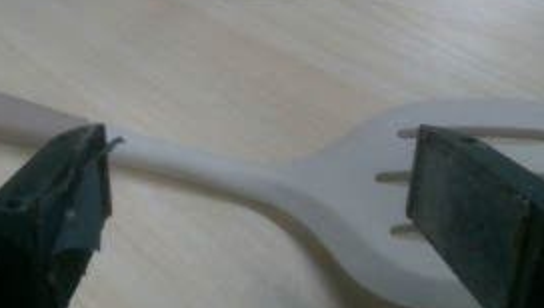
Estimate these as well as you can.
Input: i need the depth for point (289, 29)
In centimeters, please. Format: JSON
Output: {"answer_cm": 22.5}
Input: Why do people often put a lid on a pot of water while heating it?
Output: A lid keeps the heat in, so the water boils sooner.
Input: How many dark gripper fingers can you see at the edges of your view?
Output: There are two dark gripper fingers.
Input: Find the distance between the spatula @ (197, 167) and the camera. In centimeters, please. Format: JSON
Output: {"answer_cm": 17.4}
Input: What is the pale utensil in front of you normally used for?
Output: Cooking and serving food.
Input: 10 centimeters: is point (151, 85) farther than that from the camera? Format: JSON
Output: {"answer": true}
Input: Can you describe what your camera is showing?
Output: A pale slotted utensil with a long handle lies on a light wood-grain surface, with two dark gripper fingers in the foreground.
